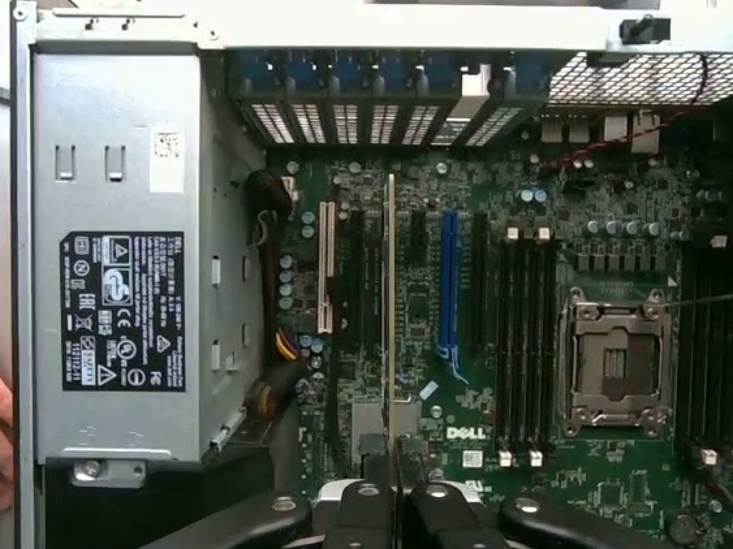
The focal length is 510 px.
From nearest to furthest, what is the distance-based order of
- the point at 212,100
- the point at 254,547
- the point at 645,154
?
the point at 254,547
the point at 212,100
the point at 645,154

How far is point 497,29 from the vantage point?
0.196 m

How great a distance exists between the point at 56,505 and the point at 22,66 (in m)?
0.174

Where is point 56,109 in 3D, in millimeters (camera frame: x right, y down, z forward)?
(-122, -65, 198)

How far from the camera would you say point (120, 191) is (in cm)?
19.9

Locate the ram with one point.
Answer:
(391, 299)

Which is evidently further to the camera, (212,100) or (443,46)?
(212,100)

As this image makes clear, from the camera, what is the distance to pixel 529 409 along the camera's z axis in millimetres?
347

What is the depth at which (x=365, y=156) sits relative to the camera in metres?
0.345

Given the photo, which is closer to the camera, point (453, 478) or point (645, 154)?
point (645, 154)

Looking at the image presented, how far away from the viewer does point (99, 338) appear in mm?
201

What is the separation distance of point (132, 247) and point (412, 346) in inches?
7.96

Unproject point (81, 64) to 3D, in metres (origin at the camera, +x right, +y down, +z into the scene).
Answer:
(-0.111, -0.082, 0.197)

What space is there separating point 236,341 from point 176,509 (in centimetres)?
9.1

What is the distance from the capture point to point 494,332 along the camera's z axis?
349 millimetres

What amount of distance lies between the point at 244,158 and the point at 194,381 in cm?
13.2

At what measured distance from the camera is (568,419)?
34.7 centimetres

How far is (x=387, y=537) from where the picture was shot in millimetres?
85
